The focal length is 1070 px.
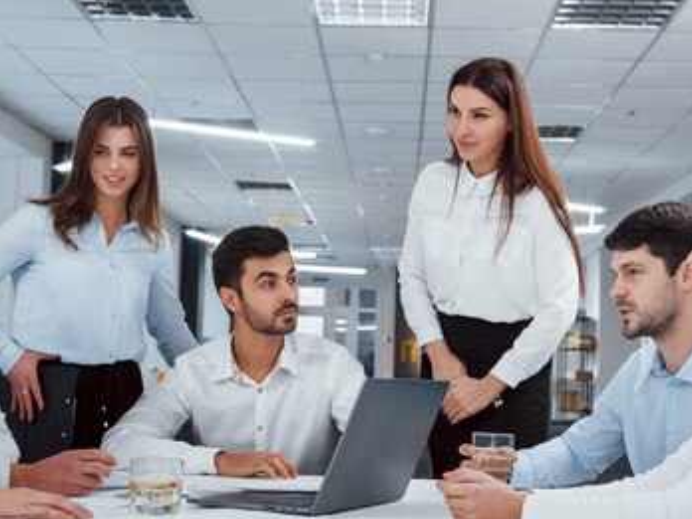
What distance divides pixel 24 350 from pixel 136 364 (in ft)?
1.02

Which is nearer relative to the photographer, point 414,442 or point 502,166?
point 414,442

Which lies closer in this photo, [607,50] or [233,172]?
[607,50]

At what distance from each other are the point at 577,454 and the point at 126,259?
1298 mm

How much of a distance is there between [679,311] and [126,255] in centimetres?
144

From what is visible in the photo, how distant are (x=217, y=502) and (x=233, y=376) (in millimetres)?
847

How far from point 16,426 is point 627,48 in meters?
5.09

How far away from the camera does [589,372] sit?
1497cm

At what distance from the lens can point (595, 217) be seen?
1330 centimetres

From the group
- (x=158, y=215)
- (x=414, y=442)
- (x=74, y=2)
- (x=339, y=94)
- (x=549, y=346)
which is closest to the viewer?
(x=414, y=442)

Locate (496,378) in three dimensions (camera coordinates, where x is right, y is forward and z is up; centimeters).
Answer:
(34, 244, -27)

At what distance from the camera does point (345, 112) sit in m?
8.63

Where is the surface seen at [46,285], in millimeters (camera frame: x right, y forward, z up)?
(-806, 2852, -70)

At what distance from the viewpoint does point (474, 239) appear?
101 inches

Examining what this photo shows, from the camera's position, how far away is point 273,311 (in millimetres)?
2570

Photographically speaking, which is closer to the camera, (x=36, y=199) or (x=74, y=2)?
(x=36, y=199)

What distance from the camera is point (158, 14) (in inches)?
251

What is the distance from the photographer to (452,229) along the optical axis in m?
2.62

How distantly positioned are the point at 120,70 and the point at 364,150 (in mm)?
3075

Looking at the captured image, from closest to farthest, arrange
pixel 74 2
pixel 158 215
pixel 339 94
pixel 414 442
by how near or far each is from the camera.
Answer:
pixel 414 442 < pixel 158 215 < pixel 74 2 < pixel 339 94

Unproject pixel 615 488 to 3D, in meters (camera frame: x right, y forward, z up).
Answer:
(0.43, 1.73, -0.37)

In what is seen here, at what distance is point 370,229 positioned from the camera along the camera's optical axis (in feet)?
52.3

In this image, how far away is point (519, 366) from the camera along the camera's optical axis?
2432 mm
